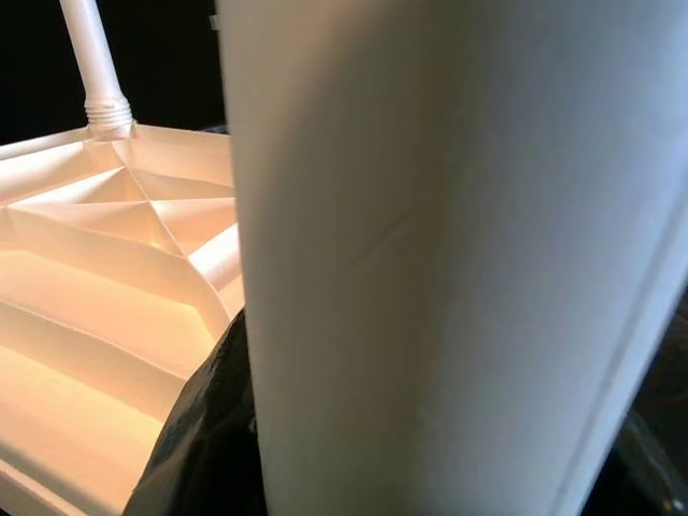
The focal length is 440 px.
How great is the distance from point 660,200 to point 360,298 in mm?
35

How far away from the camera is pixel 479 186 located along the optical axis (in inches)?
1.73

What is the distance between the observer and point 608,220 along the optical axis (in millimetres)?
47

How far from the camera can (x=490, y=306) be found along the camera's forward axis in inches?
1.92

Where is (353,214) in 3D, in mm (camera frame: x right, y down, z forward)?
(1, -4, 48)

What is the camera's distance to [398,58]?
0.135 ft

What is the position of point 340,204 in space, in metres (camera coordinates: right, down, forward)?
(-0.001, -0.005, 0.048)

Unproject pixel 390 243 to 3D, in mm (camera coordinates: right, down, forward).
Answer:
(5, -1, 48)

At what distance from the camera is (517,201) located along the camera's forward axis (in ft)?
0.146

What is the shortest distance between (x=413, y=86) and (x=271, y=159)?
19 millimetres

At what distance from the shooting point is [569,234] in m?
0.046

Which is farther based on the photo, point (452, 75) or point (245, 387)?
point (245, 387)

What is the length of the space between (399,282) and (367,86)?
2.1 cm

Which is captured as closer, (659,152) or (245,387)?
(659,152)

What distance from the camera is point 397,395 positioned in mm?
54

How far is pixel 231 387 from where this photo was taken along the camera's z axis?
6.4 centimetres

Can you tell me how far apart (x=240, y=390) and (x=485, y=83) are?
52 mm

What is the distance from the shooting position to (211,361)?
0.222 ft
